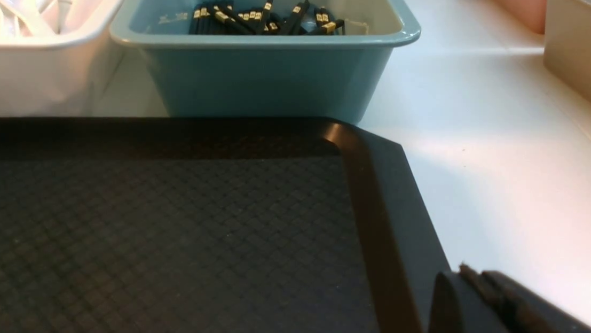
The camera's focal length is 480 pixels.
| deeper of the point at <504, 318> and the point at <495, 57> | point at <495, 57> |
| the grey-blue tub @ <261, 76> range from camera (inches) | 15 |
| the point at <231, 122> depth (inches) | 16 |
